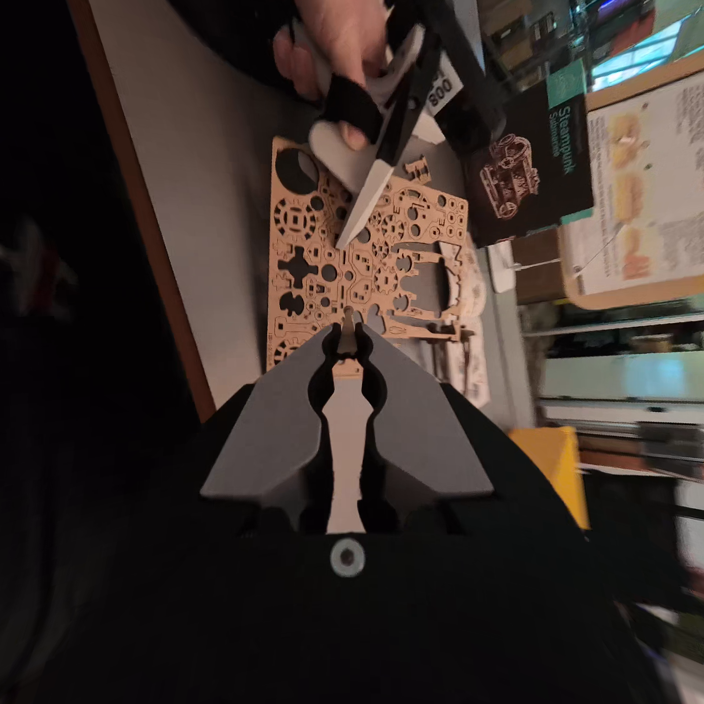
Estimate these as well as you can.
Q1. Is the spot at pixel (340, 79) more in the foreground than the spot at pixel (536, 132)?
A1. Yes.

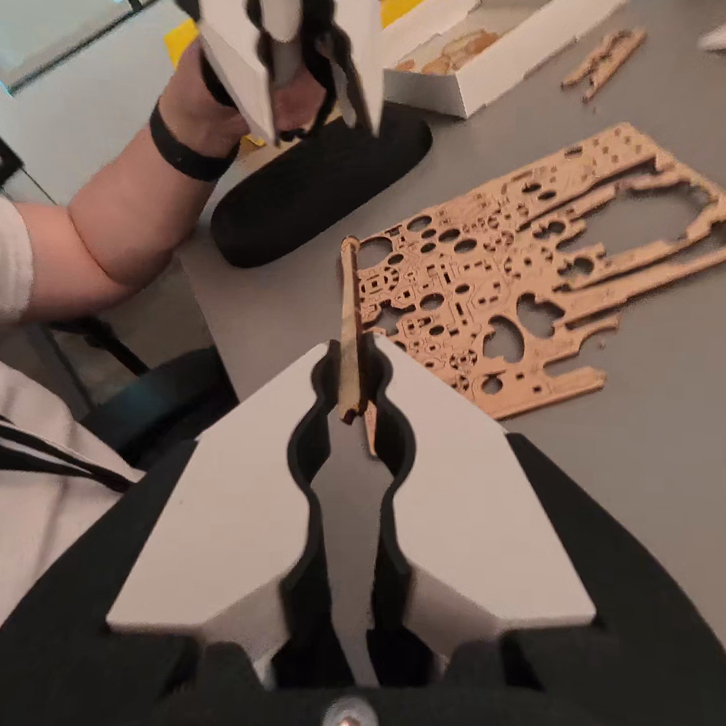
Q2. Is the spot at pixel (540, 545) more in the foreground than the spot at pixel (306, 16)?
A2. Yes.

